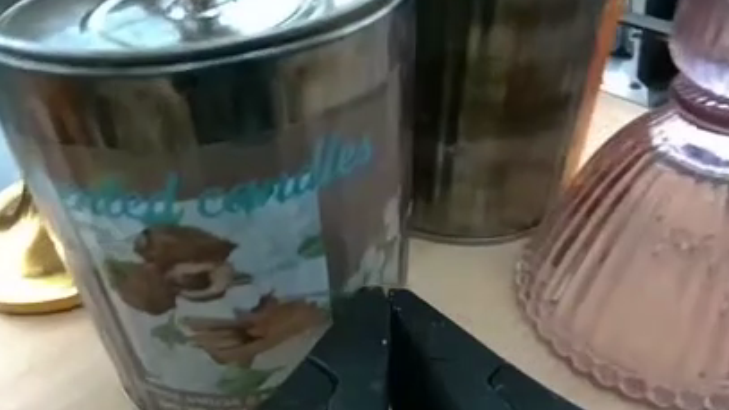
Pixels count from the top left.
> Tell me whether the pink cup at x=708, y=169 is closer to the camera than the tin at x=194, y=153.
No
